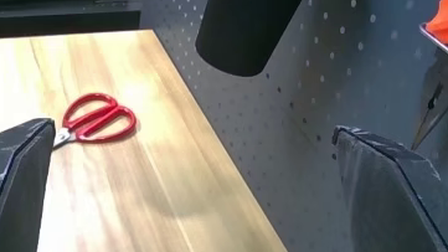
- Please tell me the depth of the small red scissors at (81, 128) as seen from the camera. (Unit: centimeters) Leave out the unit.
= 62.2
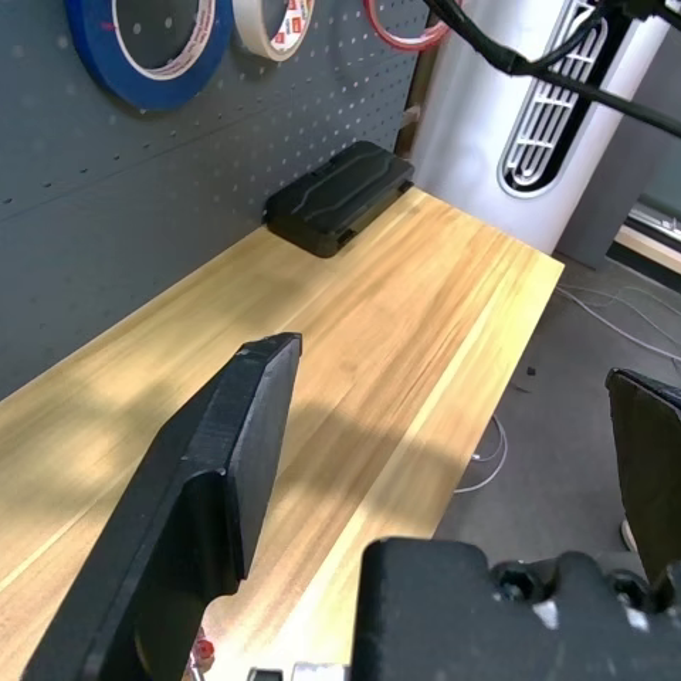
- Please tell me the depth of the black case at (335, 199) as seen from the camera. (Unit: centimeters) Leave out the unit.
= 56.8
